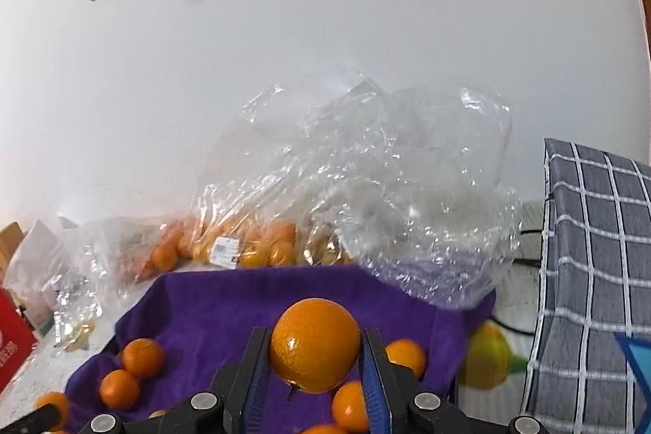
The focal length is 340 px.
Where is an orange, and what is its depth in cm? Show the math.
Location: (316, 337)
Edge pixels: (294, 385), (335, 303)
Size in the image = √((335 − 294)² + (385 − 303)²) = 92 px
True size ≈ 3.1 cm
Depth = focal length × true size / size in the image = 340 × 3.1 / 92 = 11.5 cm
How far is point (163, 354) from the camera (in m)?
0.304
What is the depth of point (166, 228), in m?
0.492
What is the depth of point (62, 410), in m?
0.194
